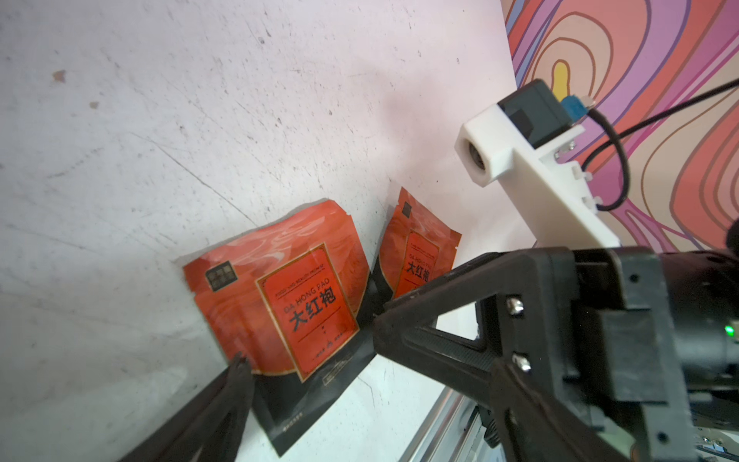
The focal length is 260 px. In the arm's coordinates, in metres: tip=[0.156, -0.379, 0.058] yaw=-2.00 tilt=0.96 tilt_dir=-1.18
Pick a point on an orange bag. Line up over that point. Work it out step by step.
Orange bag: pixel (278, 286)
Where the gripper would land: (311, 350)
Error right in the picture ≈ -0.018 m
Error up in the picture ≈ 0.029 m
Picture right, in the arm's axes = (cos(yaw), sin(yaw)) = (cos(-2.00), sin(-2.00)) = (-0.416, -0.909)
Picture up, in the arm's axes = (-sin(yaw), cos(yaw)) = (0.909, -0.416)
Move = error right * picture right + error up * picture up = -0.018 * (-0.416, -0.909) + 0.029 * (0.909, -0.416) = (0.034, 0.004) m
Target = tip + move = (0.156, -0.379) + (0.034, 0.004) = (0.190, -0.375) m
Distance to move = sqrt(0.034^2 + 0.004^2) = 0.034 m
Lined up before the move (within 0.02 m)? 0.034 >= 0.02, so no
